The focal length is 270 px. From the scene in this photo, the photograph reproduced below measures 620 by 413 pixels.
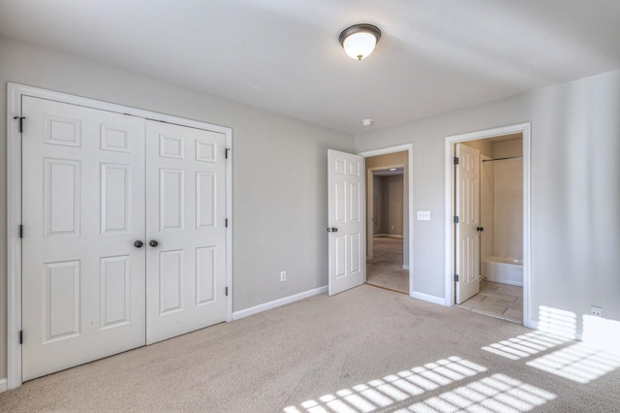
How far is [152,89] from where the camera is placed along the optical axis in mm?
2521

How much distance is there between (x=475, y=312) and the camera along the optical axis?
3.22m

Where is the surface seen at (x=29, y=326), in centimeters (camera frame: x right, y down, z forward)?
(-205, 88, 198)

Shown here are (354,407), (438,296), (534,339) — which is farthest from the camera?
(438,296)

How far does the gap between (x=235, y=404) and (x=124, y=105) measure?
8.27 feet

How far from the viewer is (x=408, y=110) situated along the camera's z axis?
10.9 ft

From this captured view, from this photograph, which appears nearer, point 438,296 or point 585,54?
point 585,54

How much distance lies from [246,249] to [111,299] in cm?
131

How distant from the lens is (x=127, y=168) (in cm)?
238

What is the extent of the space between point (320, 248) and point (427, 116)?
2.33 metres

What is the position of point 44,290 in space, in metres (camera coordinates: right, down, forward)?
(-2.00, 0.63, 2.04)

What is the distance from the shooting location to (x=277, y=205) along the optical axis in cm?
346

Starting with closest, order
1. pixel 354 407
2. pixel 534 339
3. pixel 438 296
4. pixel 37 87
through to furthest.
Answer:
pixel 354 407 < pixel 37 87 < pixel 534 339 < pixel 438 296

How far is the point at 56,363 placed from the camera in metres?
2.08

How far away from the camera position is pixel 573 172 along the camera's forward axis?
8.50 feet

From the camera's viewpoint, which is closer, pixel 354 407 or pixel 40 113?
pixel 354 407

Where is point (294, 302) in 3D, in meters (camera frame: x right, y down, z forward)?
(-0.20, 1.27, 3.57)

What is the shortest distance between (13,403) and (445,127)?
4.64 metres

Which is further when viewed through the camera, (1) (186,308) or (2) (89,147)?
(1) (186,308)

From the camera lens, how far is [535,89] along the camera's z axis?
277cm

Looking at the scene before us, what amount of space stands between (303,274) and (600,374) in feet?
9.41

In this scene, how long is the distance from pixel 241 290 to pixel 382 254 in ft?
15.8

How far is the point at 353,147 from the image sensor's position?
448 centimetres
